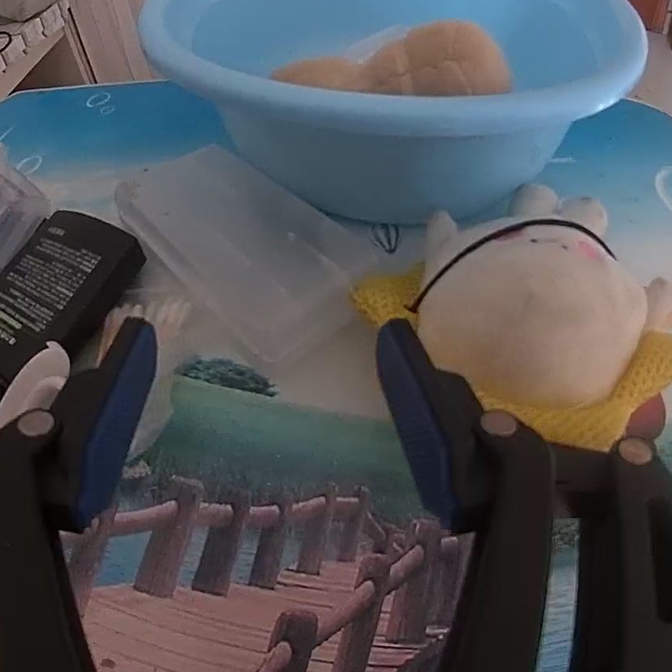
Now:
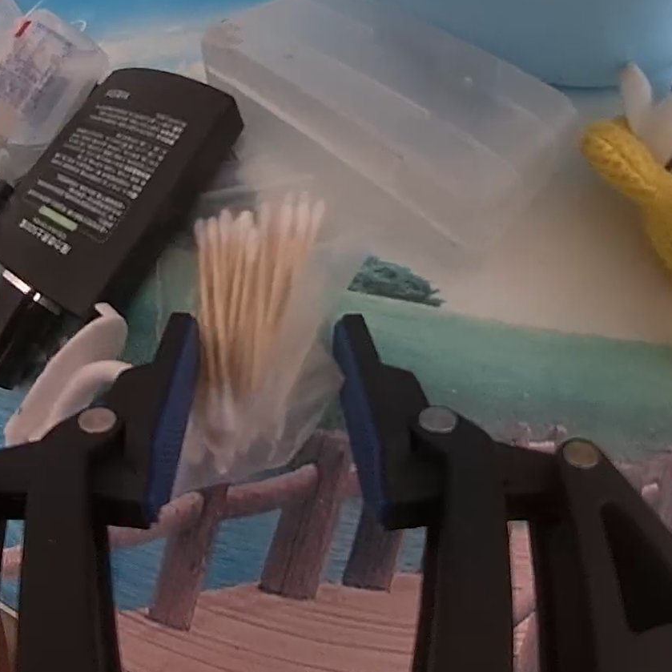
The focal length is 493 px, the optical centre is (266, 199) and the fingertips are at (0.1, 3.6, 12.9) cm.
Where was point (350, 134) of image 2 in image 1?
[203, 273]
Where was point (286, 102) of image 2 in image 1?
[165, 247]
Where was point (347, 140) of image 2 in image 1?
[201, 277]
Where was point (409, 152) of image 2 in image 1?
[230, 294]
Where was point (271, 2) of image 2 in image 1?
[174, 160]
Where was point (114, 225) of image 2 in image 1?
[46, 327]
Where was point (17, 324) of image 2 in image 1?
out of view
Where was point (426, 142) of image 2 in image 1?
[251, 283]
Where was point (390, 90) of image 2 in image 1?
[235, 242]
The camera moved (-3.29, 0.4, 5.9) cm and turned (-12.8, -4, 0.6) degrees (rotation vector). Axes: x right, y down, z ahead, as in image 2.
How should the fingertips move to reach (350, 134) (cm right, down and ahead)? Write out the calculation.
Same point in image 1: (203, 273)
Lens distortion: small
Corrected for the turn = (203, 273) rotated by (12.8, 4, -0.6) degrees = (238, 163)
Parallax in x = 238 - 350 = -112 px
Pixels from centre = 238 - 266 = -28 px
Depth = (focal length × move right - pixels from centre × move ahead) / parallax = (493 × (-3.29) - (-28) × 5.9) / (-112) = (-1621.97 - (-165.2)) / (-112) = -1456.77 / (-112) = 13.0 cm
Right of the camera = (x - centre x) × depth / focal length = (350 - 266) × 13.0 / 493 = 2.2 cm
Down from the camera = (y - centre y) × depth / focal length = (134 - 199) × 13.0 / 493 = -1.7 cm
Offset = (right, down, depth) - fingertips = (2.2, -1.7, 13.0) - (0.1, 3.6, 12.9) = (2.1, -5.3, 0.1) cm
Is that point where the fingertips would close? no
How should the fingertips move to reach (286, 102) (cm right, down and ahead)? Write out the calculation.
Same point in image 1: (165, 247)
Lens distortion: small
Corrected for the turn = (165, 247) rotated by (12.8, 4, -0.6) degrees = (200, 137)
Parallax in x = 200 - 286 = -86 px
Pixels from centre = 200 - 266 = -66 px
Depth = (focal length × move right - pixels from centre × move ahead) / parallax = (493 × (-3.29) - (-66) × 5.9) / (-86) = (-1621.97 - (-389.4)) / (-86) = -1232.57 / (-86) = 14.3 cm
Right of the camera = (x - centre x) × depth / focal length = (286 - 266) × 14.3 / 493 = 0.6 cm
Down from the camera = (y - centre y) × depth / focal length = (102 - 199) × 14.3 / 493 = -2.8 cm
Offset = (right, down, depth) - fingertips = (0.6, -2.8, 14.3) - (0.1, 3.6, 12.9) = (0.5, -6.4, 1.4) cm
Is that point where the fingertips would close? no
